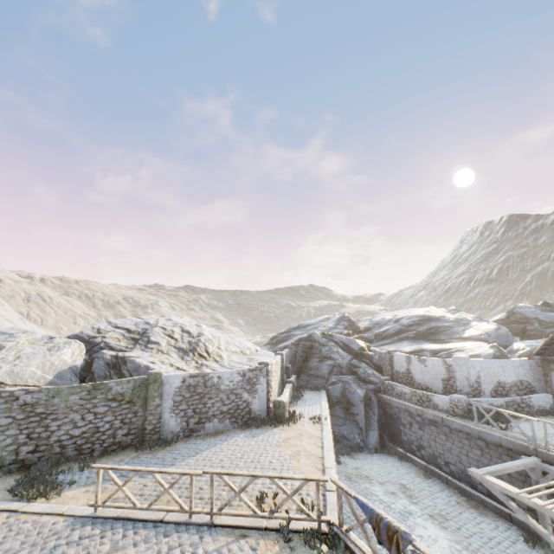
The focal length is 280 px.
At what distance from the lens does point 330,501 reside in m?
8.05

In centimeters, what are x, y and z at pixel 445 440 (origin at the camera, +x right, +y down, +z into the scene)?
(940, 911, 1546)

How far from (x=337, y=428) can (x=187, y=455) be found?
11973 mm

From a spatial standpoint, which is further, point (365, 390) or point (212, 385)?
point (365, 390)

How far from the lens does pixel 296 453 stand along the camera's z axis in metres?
11.5

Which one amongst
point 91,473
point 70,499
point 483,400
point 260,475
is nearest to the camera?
point 260,475

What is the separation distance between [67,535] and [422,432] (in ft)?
57.6

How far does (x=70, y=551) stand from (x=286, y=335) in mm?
28698

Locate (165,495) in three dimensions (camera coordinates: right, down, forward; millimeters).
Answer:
(-3532, 6941, 8797)

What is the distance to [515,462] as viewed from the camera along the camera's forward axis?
35.0ft

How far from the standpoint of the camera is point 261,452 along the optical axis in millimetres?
11688

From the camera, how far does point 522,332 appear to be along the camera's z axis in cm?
3072

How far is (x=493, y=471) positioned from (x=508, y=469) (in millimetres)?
742

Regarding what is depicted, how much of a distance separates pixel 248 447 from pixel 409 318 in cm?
2703

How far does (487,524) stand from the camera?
38.7 ft

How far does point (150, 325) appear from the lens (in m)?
24.1

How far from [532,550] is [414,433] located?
284 inches

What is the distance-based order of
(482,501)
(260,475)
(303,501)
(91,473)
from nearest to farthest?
(260,475)
(303,501)
(91,473)
(482,501)

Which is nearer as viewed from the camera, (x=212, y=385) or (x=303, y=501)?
(x=303, y=501)

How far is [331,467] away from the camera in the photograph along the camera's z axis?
998 cm

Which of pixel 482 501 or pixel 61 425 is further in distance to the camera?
pixel 482 501

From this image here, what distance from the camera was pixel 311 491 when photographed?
881 centimetres

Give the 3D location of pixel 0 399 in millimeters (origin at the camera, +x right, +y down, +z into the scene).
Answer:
(-10827, 4795, 10844)
